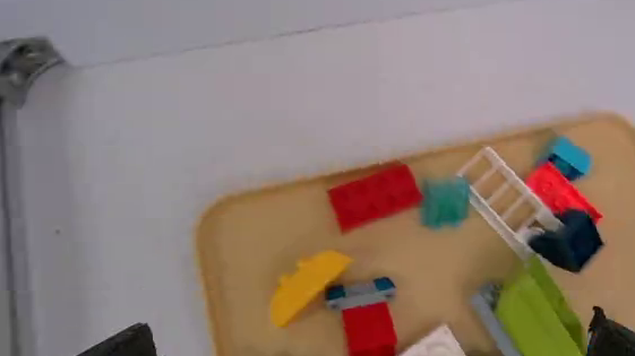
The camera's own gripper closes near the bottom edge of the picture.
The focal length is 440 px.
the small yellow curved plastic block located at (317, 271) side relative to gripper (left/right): left
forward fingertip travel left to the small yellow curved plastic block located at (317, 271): 167 millimetres
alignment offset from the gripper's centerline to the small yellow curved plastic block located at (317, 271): left by 36 millimetres; down by 106 millimetres
